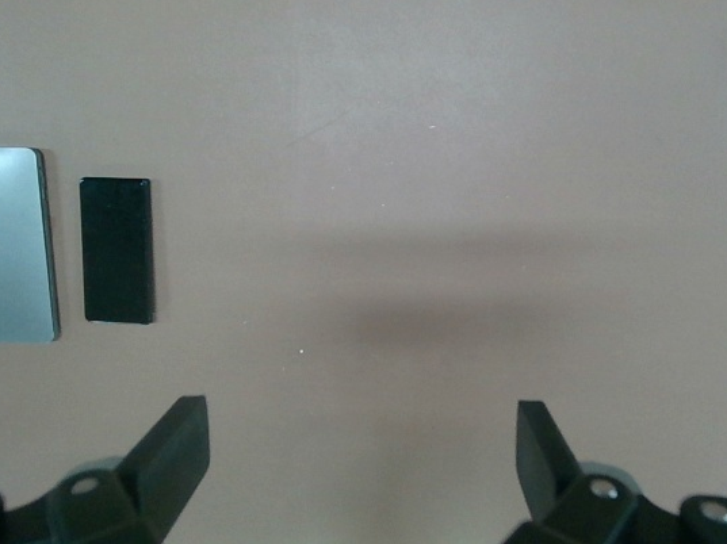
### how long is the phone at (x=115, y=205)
approximately 15.2 cm

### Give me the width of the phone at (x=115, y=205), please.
approximately 7.4 cm

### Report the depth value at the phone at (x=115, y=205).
approximately 54.3 cm

